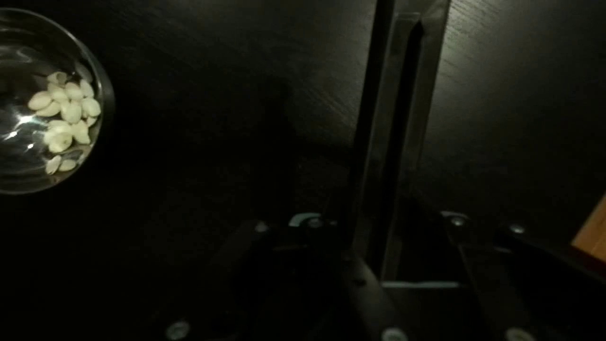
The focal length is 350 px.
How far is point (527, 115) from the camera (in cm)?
29.4
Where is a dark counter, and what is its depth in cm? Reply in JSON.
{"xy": [213, 71], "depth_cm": 29.1}
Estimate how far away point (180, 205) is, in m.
0.30
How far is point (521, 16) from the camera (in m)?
0.28
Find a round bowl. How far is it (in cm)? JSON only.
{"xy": [19, 157], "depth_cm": 27.2}
